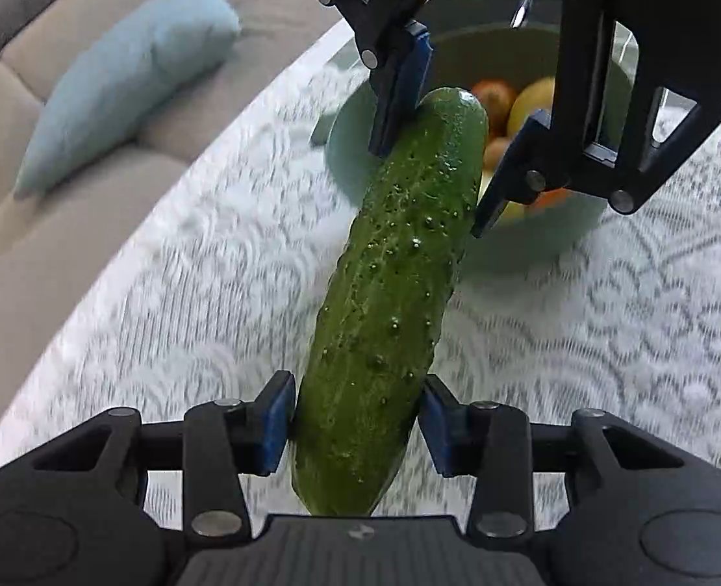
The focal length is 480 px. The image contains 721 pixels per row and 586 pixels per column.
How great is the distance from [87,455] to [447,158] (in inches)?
4.94

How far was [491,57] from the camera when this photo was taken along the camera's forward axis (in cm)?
32.2

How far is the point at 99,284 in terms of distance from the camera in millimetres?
486

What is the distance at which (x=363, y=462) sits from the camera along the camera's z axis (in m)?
0.124

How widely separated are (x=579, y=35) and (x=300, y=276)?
295mm

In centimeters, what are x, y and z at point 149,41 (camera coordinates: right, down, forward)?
(-31.4, -36.7, 59.8)

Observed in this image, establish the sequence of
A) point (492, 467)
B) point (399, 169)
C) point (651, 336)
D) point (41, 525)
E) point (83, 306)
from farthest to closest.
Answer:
point (83, 306) → point (651, 336) → point (399, 169) → point (492, 467) → point (41, 525)

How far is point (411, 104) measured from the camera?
0.152 metres

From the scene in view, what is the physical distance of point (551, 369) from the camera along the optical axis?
25.3cm

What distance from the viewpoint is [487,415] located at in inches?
4.17

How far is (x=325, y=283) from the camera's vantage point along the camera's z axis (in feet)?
1.155

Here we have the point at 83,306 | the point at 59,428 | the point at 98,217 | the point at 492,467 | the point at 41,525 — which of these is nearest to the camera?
the point at 41,525

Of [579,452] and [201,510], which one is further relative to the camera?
[579,452]

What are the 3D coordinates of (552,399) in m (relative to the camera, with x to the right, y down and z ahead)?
(0.103, 0.058, 0.243)

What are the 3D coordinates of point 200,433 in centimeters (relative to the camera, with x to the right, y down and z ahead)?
(-3.2, 2.9, 9.2)

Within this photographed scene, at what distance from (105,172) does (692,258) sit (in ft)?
2.393

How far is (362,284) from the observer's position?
5.32 inches

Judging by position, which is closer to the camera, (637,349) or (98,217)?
(637,349)

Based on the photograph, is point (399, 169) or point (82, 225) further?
point (82, 225)

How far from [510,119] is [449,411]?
24.1 centimetres

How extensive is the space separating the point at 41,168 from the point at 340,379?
2.391ft

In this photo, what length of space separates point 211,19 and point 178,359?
1.670ft

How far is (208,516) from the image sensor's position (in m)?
0.063
